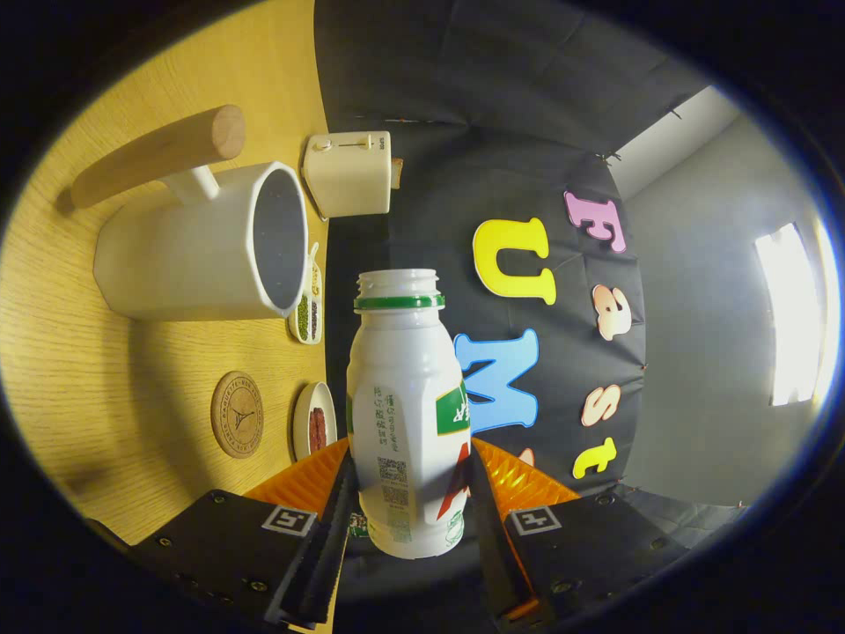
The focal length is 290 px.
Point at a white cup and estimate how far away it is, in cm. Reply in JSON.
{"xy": [200, 261], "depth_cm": 8.3}
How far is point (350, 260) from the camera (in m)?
0.76
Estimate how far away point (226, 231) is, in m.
0.08
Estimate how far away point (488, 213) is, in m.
0.80
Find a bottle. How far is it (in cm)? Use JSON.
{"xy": [407, 397], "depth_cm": 9.8}
